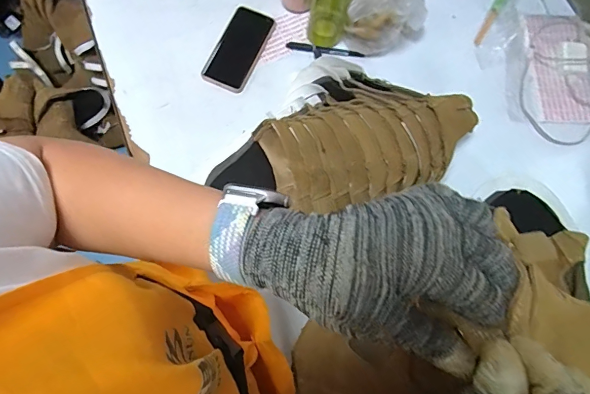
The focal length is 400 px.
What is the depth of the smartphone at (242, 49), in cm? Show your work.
Edge pixels: (258, 11), (219, 86)
Physical size parallel to the image plane ≈ 15.1 cm
Size in the image = √((258 − 219)² + (86 − 11)²) = 85 px
Distance = focal length × physical size ÷ size in the image = 400 × 15.1 ÷ 85 = 71.1 cm
